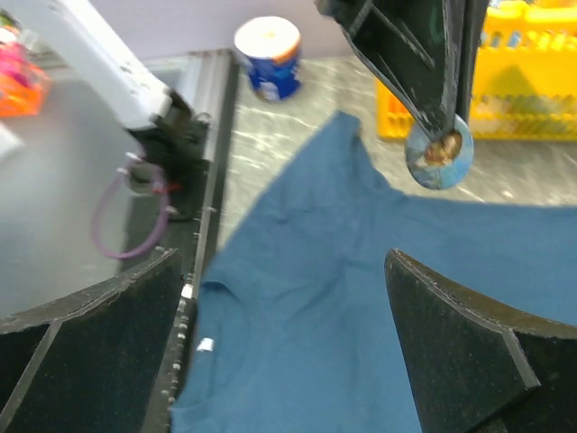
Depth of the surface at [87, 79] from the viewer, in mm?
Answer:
412 millimetres
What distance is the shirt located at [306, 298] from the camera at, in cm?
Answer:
47.7 centimetres
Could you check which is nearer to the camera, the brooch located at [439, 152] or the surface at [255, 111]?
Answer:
The brooch located at [439, 152]
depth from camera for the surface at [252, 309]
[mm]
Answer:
475 millimetres
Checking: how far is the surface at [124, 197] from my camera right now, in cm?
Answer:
59.6 centimetres
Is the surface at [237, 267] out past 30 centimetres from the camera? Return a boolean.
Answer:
True
